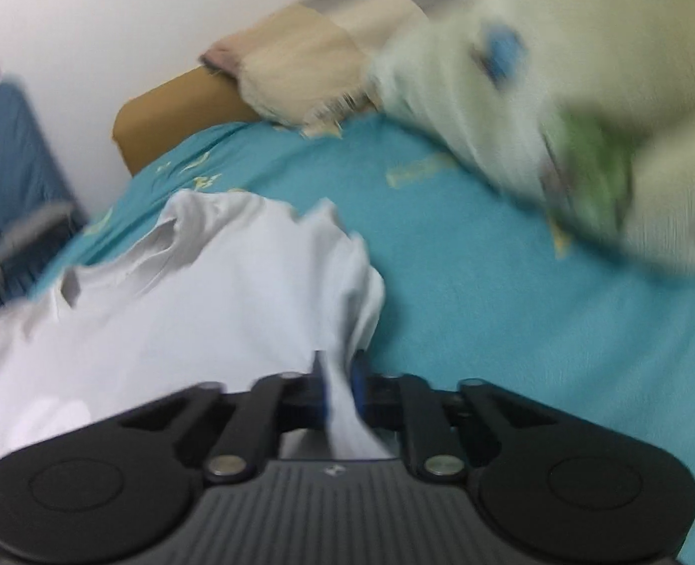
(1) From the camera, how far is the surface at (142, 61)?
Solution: 77.9 cm
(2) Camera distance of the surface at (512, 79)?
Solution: 19.8 cm
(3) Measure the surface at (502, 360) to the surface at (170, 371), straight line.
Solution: 17.5 cm
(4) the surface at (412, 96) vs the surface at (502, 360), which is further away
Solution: the surface at (412, 96)
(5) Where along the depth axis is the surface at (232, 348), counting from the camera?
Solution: 18.5 cm
